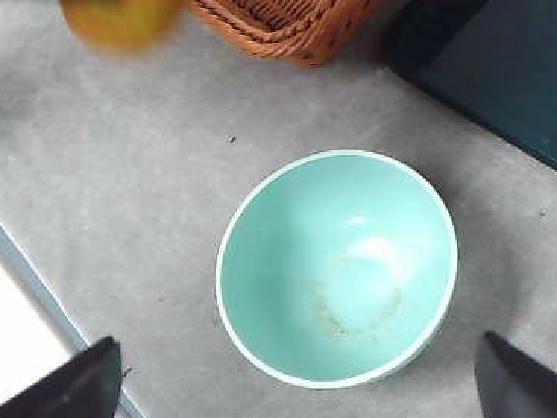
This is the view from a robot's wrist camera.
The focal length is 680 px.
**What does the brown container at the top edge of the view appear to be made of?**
Woven wicker

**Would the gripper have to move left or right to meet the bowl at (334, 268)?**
Right!

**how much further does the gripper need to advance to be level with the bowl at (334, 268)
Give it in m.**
It's 0.235 m.

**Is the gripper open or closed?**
Open

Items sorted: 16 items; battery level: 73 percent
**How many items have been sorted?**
16 items

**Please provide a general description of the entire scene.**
The view looks down on a mottled grey surface with a rounded, light turquoise vessel near the centre. Part of a brown container, a blurry yellow-orange object and a dark item are visible along the top and upper right. Dark gripper tips appear at the lower left and lower right edges.

